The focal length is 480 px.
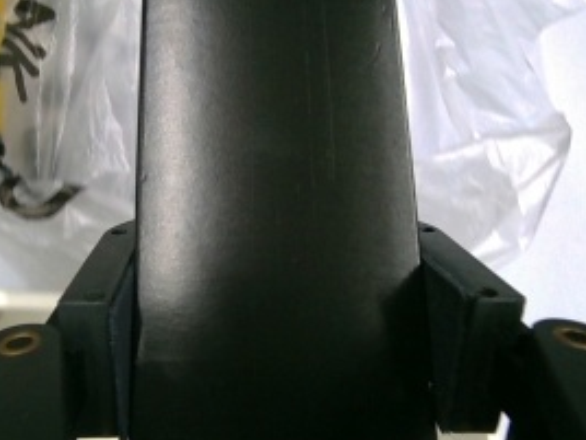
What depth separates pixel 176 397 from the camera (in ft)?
0.238

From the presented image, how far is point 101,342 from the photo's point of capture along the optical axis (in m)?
0.065

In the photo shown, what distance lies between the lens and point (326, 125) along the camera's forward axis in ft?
0.287

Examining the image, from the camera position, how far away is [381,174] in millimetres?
87

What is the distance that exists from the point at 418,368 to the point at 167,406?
0.041 metres

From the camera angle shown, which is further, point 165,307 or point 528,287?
point 528,287

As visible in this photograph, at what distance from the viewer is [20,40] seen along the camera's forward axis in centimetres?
19.1

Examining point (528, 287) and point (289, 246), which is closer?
point (289, 246)

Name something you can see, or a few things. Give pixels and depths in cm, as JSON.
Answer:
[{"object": "bag", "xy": [488, 121], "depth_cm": 23.8}, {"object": "cylinder", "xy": [270, 154], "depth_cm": 8.5}]

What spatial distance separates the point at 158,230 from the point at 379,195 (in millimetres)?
39

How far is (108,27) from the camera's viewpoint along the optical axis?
0.213 m

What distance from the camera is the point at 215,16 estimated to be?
89 mm

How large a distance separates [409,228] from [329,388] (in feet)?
0.099

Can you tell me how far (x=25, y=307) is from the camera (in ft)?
0.425

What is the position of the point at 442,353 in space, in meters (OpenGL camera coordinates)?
(0.023, -0.021, -0.077)

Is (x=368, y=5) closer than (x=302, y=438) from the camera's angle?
No

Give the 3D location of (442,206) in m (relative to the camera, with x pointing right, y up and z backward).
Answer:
(0.061, 0.005, -0.206)
